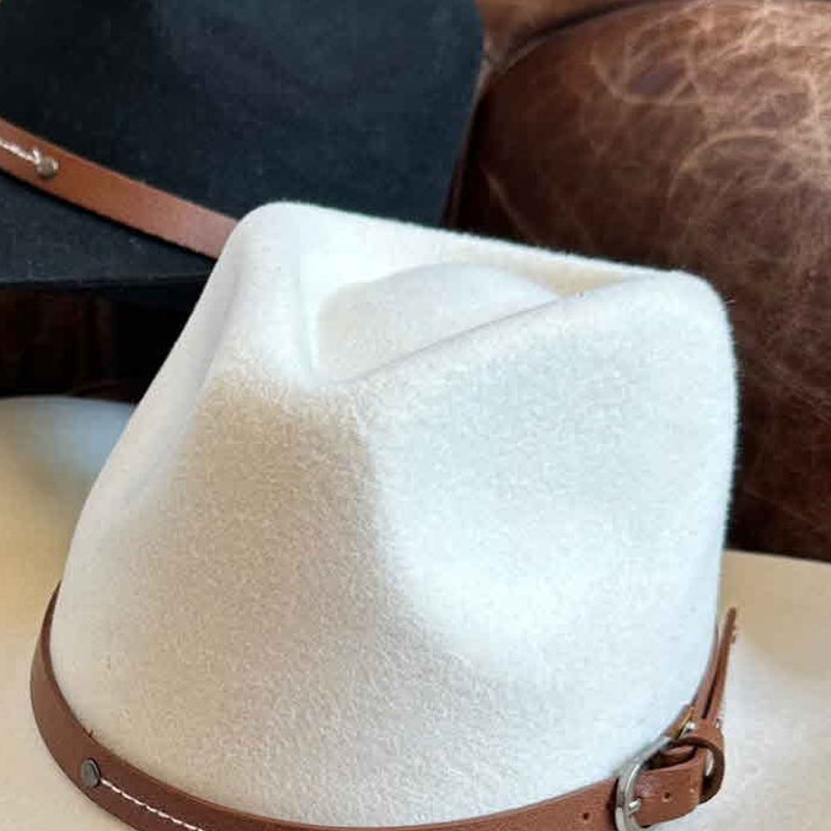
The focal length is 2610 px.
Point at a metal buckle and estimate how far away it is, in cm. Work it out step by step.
Pixel: (637, 770)
Edges: (614, 827), (690, 711)
Apparent size = √((690 − 614)² + (827 − 711)²) = 139 px
Actual size ≈ 3.7 cm
Depth = focal length × actual size / apparent size = 2610 × 3.7 / 139 = 69.5 cm
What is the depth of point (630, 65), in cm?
88.6
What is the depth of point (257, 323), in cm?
67.6
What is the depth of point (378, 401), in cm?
64.4
